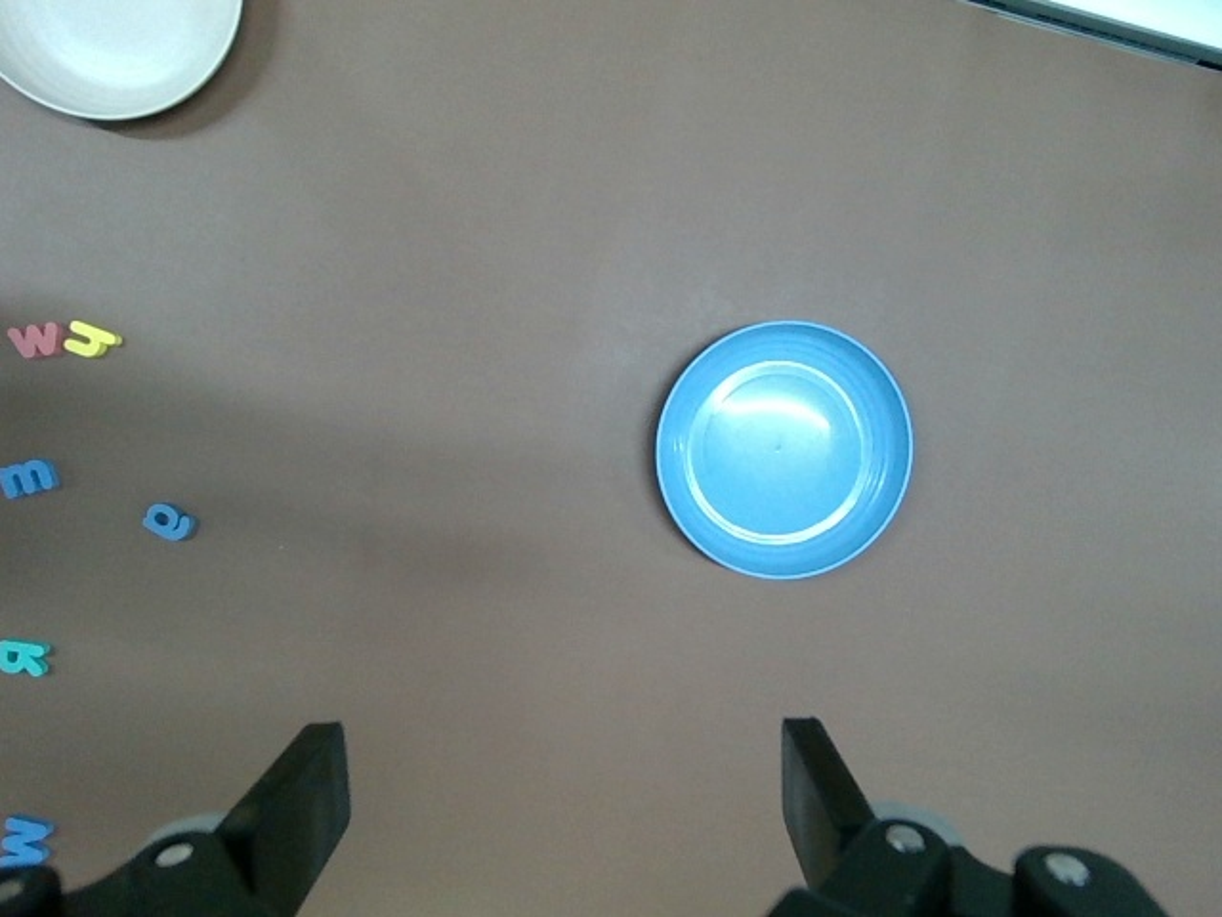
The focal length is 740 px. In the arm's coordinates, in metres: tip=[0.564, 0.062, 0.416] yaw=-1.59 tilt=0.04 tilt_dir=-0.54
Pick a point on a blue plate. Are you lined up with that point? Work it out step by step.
Blue plate: pixel (783, 449)
Where the gripper would land: (586, 493)
Error right in the image ≈ 0.154 m
Error up in the image ≈ 0.033 m
Image right, in the arm's axes = (cos(yaw), sin(yaw)) = (cos(-1.59), sin(-1.59)) = (-0.019, -1.000)
Image up, in the arm's axes = (-sin(yaw), cos(yaw)) = (1.000, -0.019)
Move = error right × image right + error up × image up = 0.154 × (-0.019, -1.000) + 0.033 × (1.000, -0.019) = (0.030, -0.155) m
New position = tip + move = (0.564, 0.062) + (0.030, -0.155) = (0.594, -0.093) m
Length of the move = √(0.030² + (-0.155)²) = 0.158 m
Lined up (within 0.02 m)? 0.158 ≥ 0.02, so no
